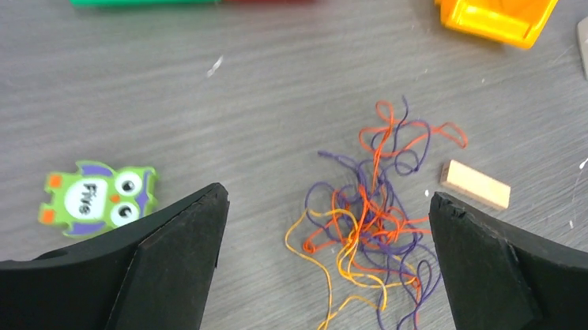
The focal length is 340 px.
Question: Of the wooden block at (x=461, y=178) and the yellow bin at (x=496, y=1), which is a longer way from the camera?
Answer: The yellow bin, I'd say.

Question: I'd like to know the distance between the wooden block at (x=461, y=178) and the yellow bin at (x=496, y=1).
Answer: My estimate is 11.1 in.

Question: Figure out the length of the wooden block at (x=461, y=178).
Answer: That's around 3.1 in.

